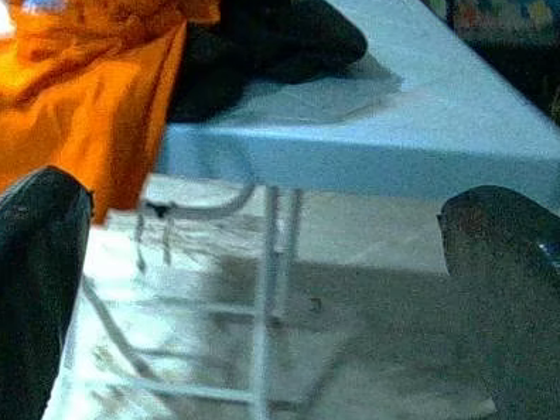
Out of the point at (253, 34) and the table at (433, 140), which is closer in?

the table at (433, 140)

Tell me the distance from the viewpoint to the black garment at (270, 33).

45.8cm

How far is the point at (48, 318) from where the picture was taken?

7.7cm

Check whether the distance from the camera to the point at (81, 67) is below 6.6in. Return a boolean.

false

